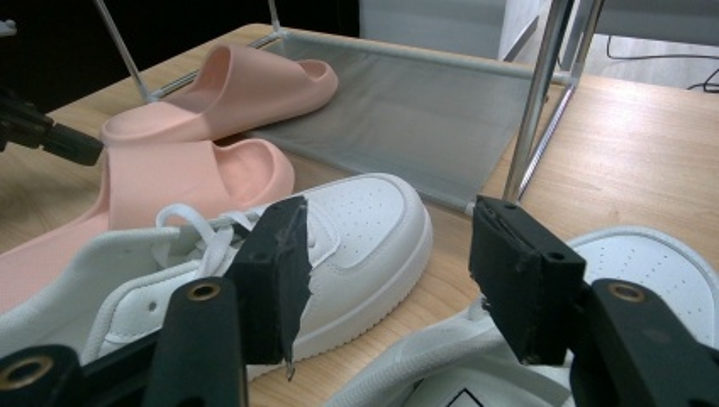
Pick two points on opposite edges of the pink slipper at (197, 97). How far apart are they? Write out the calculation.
Real size ≈ 23.7 cm
Edge pixels: (104, 125), (322, 61)
Size in the image = √((322 − 104)² + (125 − 61)²) = 227 px
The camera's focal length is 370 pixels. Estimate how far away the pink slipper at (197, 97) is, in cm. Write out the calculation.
Depth = focal length × real size ÷ size in the image = 370 × 23.7 ÷ 227 = 38.6 cm
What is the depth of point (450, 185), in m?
0.321
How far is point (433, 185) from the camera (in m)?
0.323
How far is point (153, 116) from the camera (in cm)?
36.5
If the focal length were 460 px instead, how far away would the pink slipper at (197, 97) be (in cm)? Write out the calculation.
Depth = focal length × real size ÷ size in the image = 460 × 23.7 ÷ 227 = 48.0 cm
